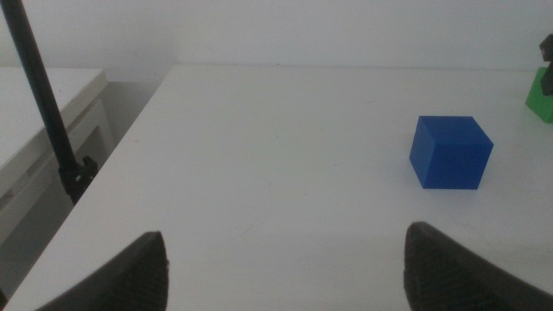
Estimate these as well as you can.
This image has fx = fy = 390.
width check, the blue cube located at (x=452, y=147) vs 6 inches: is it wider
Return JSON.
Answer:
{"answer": false}
